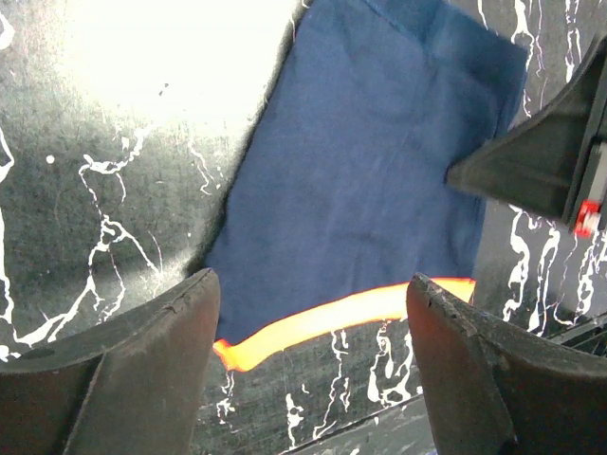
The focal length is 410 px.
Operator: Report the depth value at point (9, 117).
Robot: Around 17.4 centimetres.
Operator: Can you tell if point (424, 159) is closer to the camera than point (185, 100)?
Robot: Nope.
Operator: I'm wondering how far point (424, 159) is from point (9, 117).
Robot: Around 21.8 centimetres.
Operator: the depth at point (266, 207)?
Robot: Around 22.1 centimetres.
